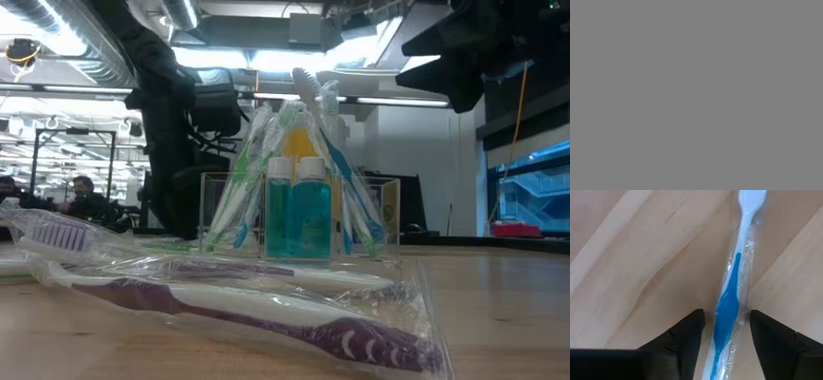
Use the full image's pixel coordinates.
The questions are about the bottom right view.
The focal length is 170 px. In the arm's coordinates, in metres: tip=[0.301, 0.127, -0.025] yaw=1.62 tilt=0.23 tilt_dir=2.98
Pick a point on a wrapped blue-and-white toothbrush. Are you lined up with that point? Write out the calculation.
Wrapped blue-and-white toothbrush: pixel (728, 303)
Where the gripper would land: (725, 316)
Gap right in the image ≈ 0.000 m
Gap up in the image ≈ 0.011 m
Image right, in the arm's axes = (cos(yaw), sin(yaw)) = (cos(1.62), sin(1.62)) = (-0.049, 0.999)
Image up, in the arm's axes = (-sin(yaw), cos(yaw)) = (-0.999, -0.049)
Move = gap right * image right + gap up * image up = 0.000 * (-0.049, 0.999) + 0.011 * (-0.999, -0.049) = (-0.011, -0.001) m
Goal = tip + move = (0.301, 0.127) + (-0.011, -0.001) = (0.290, 0.126) m
Length of the move = sqrt((-0.011)^2 + (-0.001)^2) = 0.011 m
Lined up (within 0.02 m)? 0.011 < 0.02, so yes
